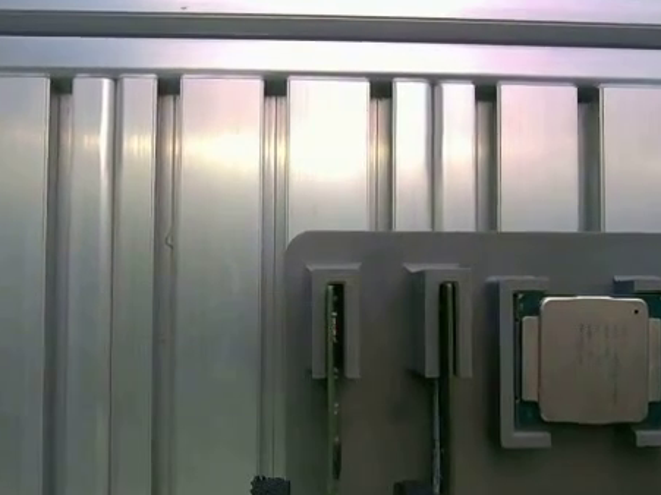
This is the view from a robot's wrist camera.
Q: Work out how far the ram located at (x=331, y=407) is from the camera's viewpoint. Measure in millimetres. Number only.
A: 183
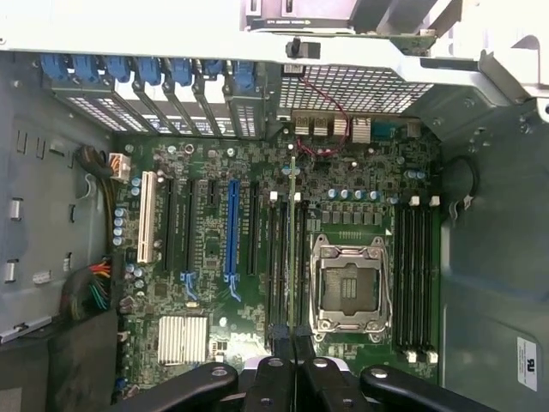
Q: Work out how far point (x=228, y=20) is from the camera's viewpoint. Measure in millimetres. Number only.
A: 362
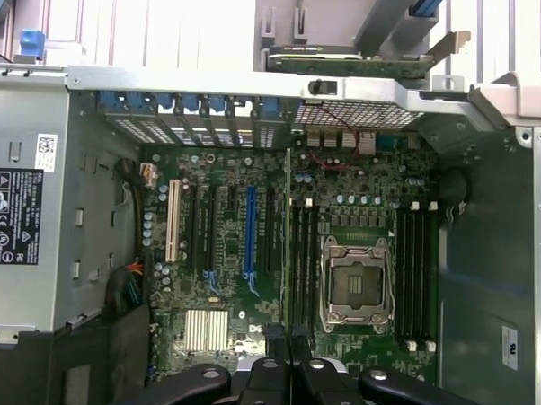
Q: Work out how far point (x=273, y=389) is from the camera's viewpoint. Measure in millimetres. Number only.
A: 86
